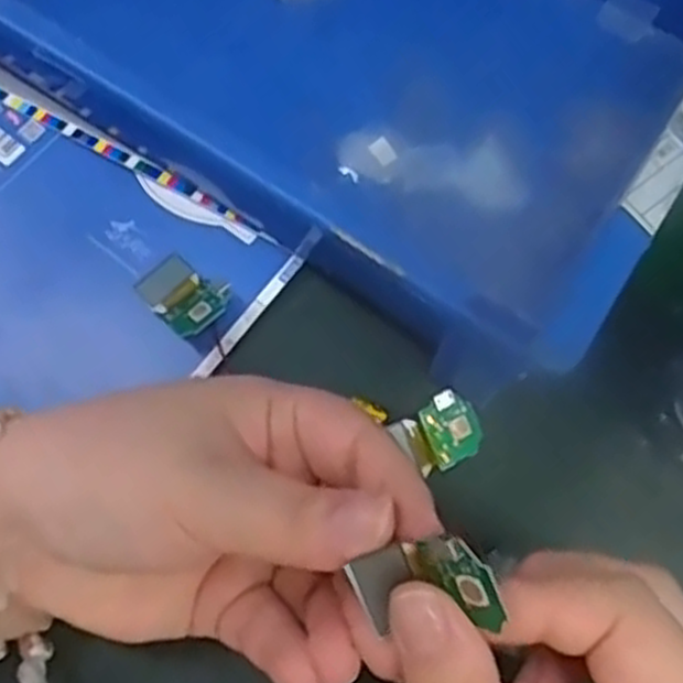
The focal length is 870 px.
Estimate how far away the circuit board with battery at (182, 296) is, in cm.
32.2
